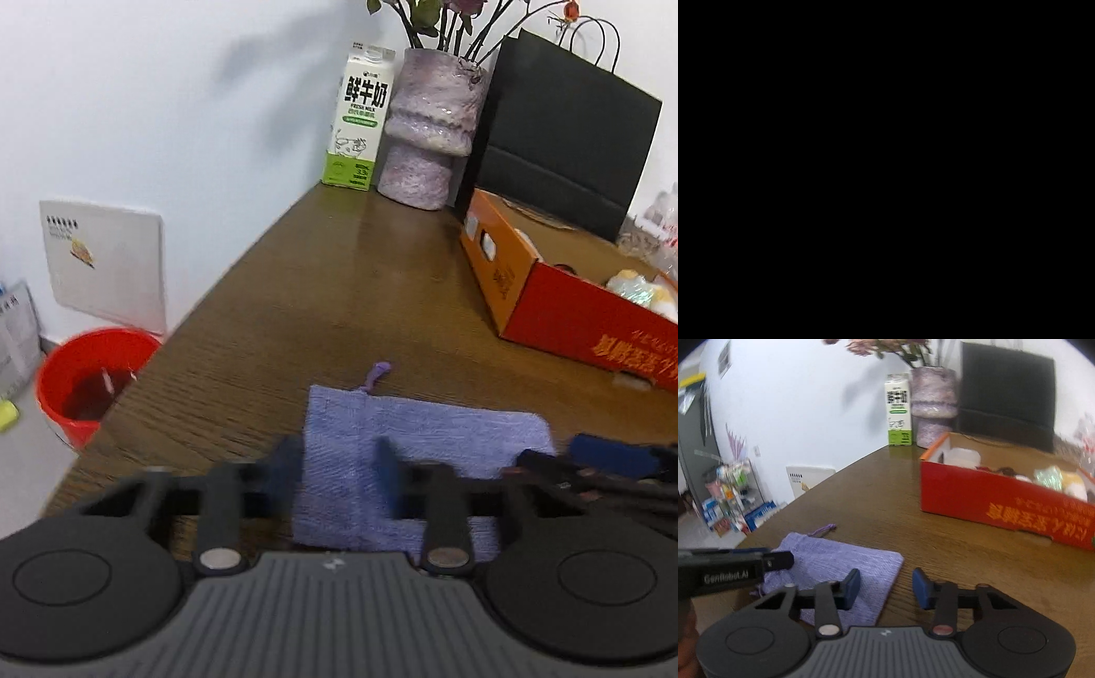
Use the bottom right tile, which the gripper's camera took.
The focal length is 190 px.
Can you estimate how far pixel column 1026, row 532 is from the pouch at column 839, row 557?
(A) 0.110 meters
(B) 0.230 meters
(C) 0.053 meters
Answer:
(B)
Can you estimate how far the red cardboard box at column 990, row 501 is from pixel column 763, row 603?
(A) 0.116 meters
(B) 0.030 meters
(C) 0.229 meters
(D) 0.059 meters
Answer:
(C)
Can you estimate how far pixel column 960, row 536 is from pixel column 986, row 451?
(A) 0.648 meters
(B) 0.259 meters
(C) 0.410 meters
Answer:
(B)
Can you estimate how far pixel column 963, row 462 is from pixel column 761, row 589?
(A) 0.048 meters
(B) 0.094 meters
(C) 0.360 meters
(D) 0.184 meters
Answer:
(C)
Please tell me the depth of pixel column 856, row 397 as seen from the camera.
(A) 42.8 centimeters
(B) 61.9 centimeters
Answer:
(B)
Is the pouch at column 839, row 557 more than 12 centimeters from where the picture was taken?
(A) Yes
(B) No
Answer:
(A)
